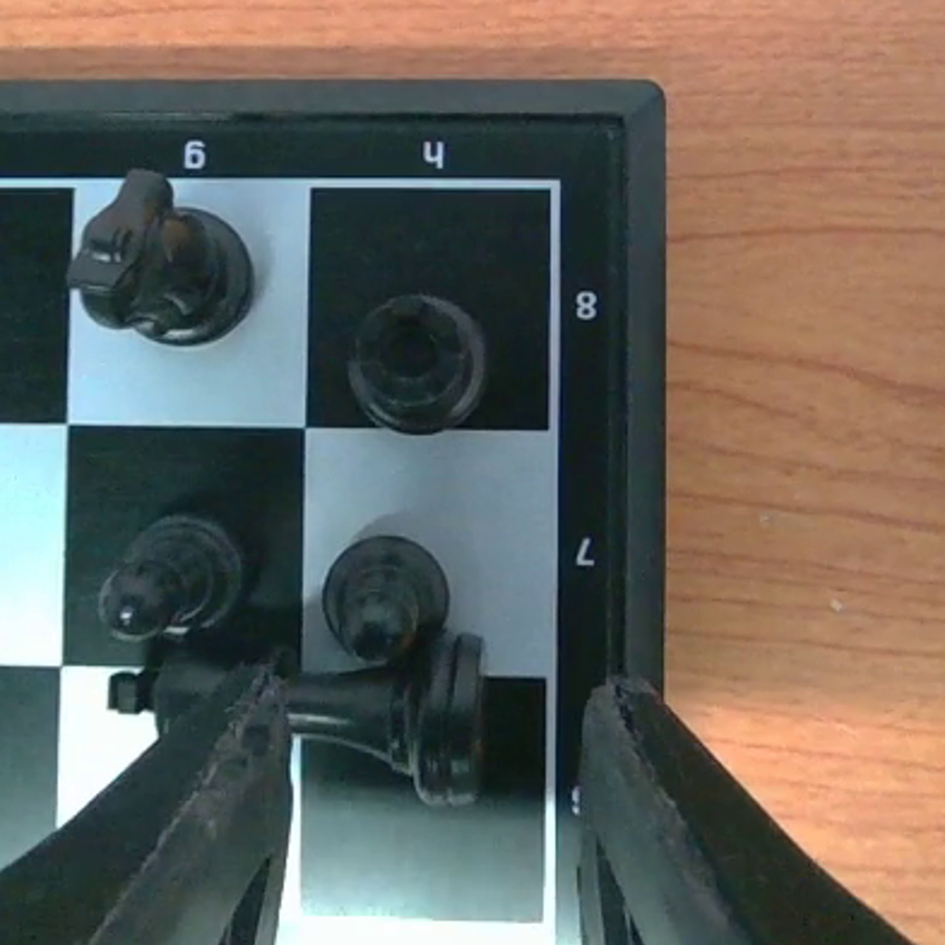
- Compute the depth of the small black pawn at [419, 349] in camera coordinates. Give it in mm.
- 116 mm
- Planning a pinch grasp on the small black pawn at [419, 349]: how wide is it (mm)?
- 17 mm
